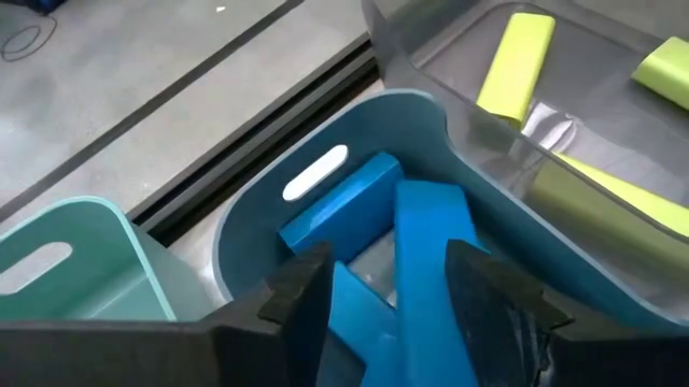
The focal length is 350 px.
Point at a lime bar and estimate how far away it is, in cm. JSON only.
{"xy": [506, 92], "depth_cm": 18.0}
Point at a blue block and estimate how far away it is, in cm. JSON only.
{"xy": [348, 219], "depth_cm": 15.8}
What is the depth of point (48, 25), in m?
1.900
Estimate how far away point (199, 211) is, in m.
0.197
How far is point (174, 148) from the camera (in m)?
1.351
